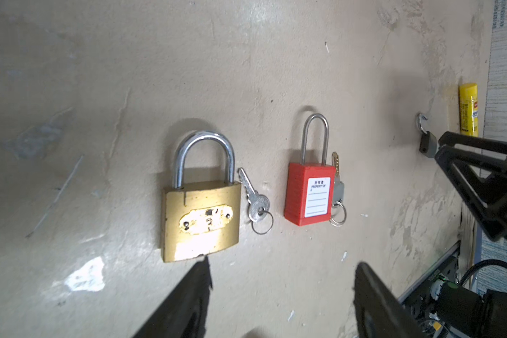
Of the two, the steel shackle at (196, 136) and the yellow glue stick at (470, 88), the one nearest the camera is the steel shackle.
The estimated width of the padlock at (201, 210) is 5 cm.
